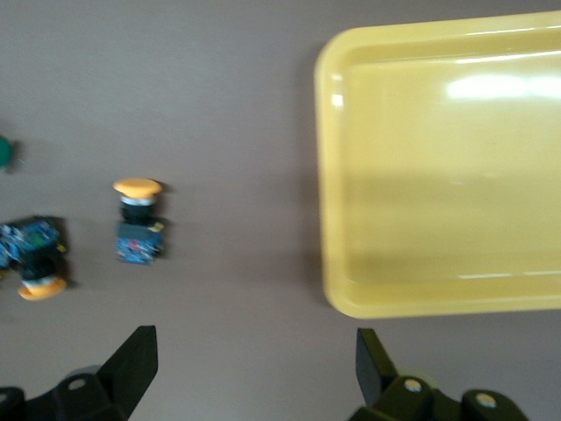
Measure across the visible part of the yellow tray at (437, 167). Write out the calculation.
Real span ≈ 26.2 cm
Edge pixels: (436, 22), (449, 314)
Apparent span = √((449 − 436)² + (314 − 22)²) = 292 px
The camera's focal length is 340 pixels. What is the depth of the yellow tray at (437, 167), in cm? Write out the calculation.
Distance from the camera = focal length × real span / apparent span = 340 × 26.2 / 292 = 30.5 cm
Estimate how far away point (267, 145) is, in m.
0.327
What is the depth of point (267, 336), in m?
0.376
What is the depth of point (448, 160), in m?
0.325
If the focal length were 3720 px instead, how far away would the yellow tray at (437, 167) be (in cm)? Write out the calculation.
Distance from the camera = focal length × real span / apparent span = 3720 × 26.2 / 292 = 333.8 cm
